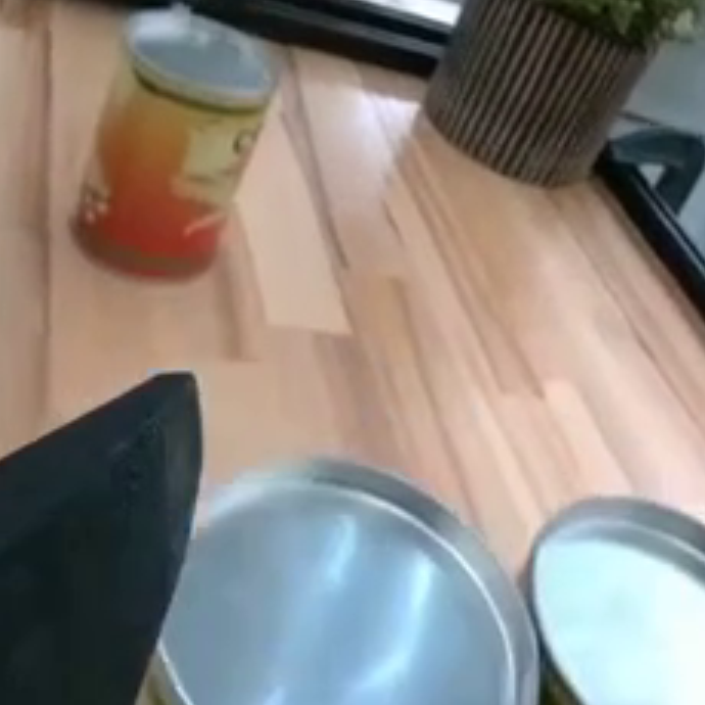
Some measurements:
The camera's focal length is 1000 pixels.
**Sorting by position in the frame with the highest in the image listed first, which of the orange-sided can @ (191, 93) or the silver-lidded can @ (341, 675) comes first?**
the orange-sided can

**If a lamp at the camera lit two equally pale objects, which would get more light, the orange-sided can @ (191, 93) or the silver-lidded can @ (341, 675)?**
the silver-lidded can

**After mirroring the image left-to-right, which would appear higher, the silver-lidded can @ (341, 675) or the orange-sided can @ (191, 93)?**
the orange-sided can

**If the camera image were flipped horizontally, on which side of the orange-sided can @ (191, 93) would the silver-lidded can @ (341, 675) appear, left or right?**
left

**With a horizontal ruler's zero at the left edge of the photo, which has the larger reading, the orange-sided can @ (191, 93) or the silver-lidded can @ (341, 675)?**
the silver-lidded can

